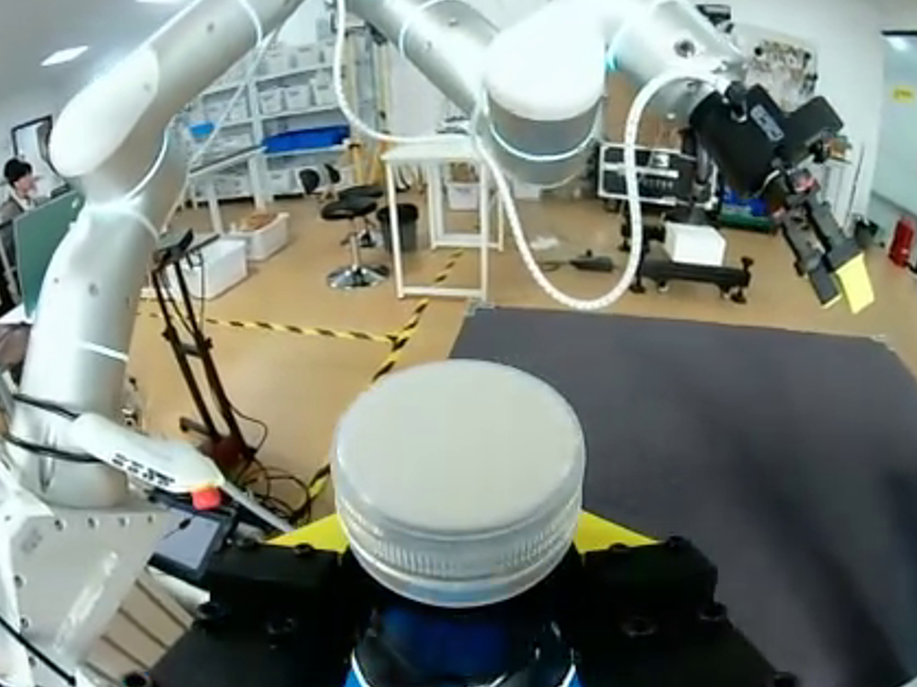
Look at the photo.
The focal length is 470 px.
Does a 3 in opening suffice to grasp the grey cap seen at (460, 453) across its width?
Yes.
Let me know the depth of the grey cap seen at (460, 453). Answer in a sentence.
The depth at the grey cap seen at (460, 453) is 2.8 in.
